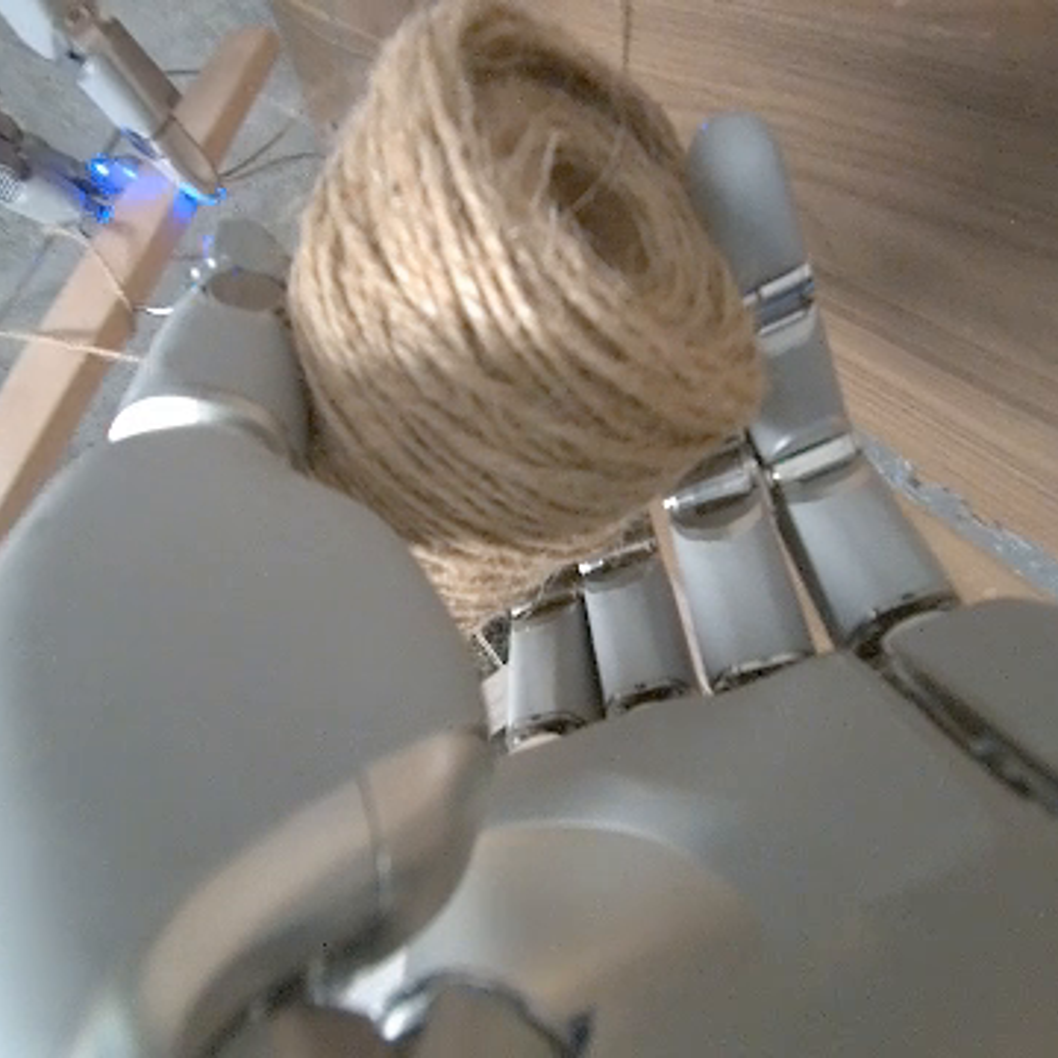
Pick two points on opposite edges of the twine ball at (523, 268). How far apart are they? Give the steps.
Physical size ≈ 7.0 cm
Edge pixels: (312, 452), (675, 136)
Size in pixels = √((675 − 312)² + (452 − 136)²) = 481 px
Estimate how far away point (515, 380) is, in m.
0.08
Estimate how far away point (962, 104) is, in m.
0.20
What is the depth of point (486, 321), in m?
0.08
